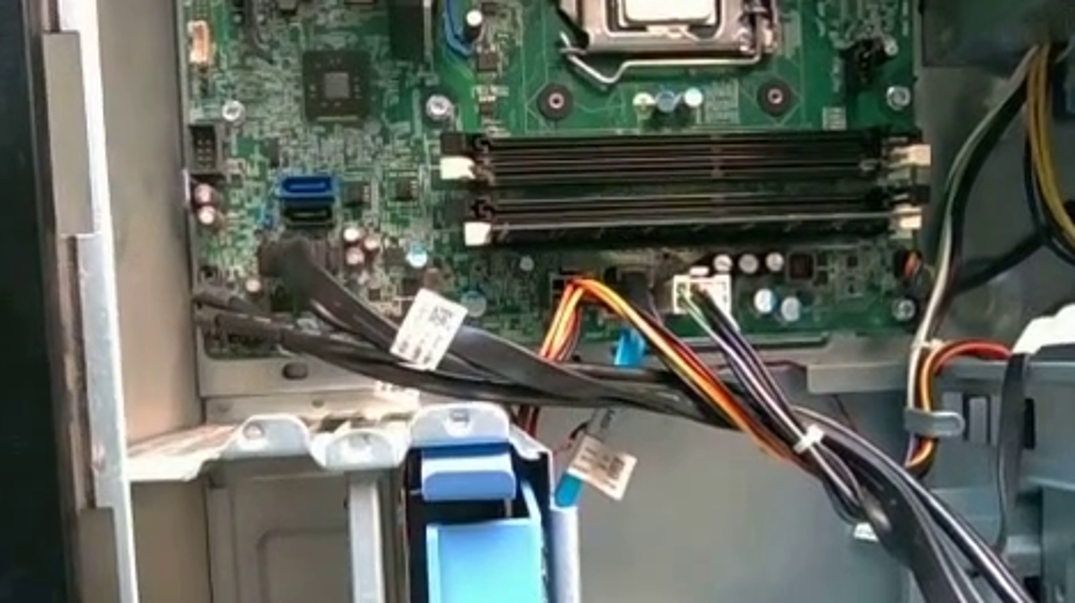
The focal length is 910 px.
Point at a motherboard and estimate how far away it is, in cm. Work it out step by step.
Location: (487, 72)
Opposite edges: (186, 96), (911, 96)
Size in the image = 911 - 186 = 725 px
Actual size ≈ 24.3 cm
Depth = focal length * actual size / size in the image = 910 * 24.3 / 725 = 30.5 cm
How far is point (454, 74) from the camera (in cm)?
29.7
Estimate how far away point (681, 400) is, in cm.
25.7
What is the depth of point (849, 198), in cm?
30.1
